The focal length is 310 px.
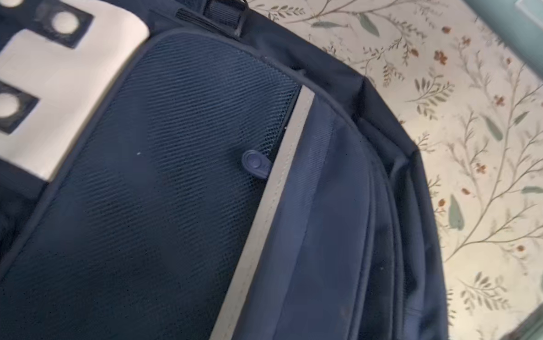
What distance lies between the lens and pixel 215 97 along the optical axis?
0.184 metres

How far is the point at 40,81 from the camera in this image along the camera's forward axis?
16.7cm

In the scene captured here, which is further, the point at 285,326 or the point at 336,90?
the point at 336,90

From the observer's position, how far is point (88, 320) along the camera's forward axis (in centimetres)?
12.9

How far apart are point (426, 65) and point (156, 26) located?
0.961 feet

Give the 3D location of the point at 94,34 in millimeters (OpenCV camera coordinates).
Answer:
(-109, -77, 184)

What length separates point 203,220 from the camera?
6.17 inches

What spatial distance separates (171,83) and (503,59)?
399 millimetres

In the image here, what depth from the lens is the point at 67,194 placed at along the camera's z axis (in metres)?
0.146

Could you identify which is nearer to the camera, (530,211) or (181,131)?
(181,131)

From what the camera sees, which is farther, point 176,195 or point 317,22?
point 317,22

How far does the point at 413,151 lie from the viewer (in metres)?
0.209

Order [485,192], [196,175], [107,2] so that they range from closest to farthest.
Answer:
1. [196,175]
2. [107,2]
3. [485,192]

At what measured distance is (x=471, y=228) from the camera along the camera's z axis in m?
0.310

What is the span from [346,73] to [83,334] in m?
0.221

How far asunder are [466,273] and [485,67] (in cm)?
22.7

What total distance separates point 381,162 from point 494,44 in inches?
11.97

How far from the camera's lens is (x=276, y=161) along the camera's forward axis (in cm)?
17.3

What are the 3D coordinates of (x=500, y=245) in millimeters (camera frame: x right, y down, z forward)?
(220, 69, 311)

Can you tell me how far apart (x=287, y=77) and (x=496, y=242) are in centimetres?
26.3

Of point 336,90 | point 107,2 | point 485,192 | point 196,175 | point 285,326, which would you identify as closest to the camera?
point 285,326

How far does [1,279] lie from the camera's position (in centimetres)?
12.7

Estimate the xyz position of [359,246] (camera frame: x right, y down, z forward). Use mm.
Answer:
(45, 37, 161)
